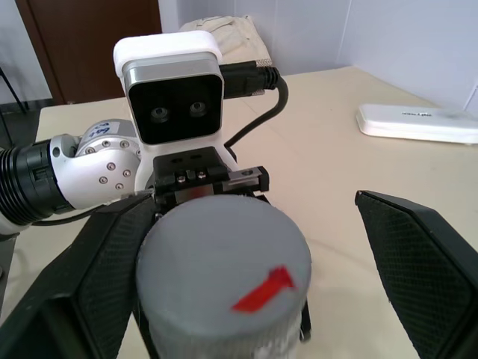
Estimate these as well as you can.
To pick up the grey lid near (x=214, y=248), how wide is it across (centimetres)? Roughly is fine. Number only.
5
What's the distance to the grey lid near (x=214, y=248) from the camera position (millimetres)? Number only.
79
